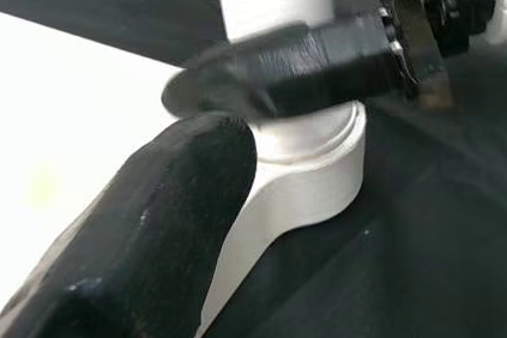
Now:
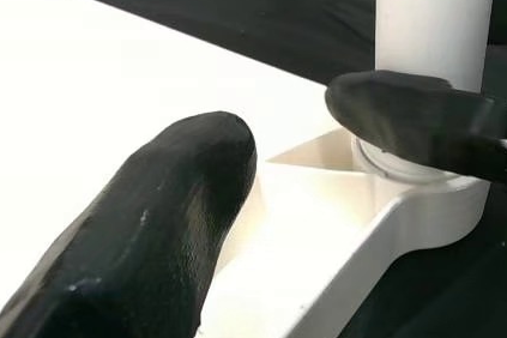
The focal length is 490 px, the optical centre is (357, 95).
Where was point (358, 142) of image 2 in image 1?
hidden
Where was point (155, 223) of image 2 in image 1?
on the gripper
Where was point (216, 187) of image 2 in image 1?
on the gripper
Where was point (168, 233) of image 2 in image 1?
on the gripper
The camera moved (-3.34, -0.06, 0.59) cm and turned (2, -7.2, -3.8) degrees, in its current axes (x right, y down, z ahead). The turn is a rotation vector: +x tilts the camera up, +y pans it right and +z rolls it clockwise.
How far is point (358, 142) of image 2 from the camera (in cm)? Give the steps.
Match in image 1: hidden, so can't triangulate
Depth by eye: about 17.0 cm
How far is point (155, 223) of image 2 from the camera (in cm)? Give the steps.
Match in image 1: it moves with the camera, so can't triangulate
Depth by eye: about 6.2 cm
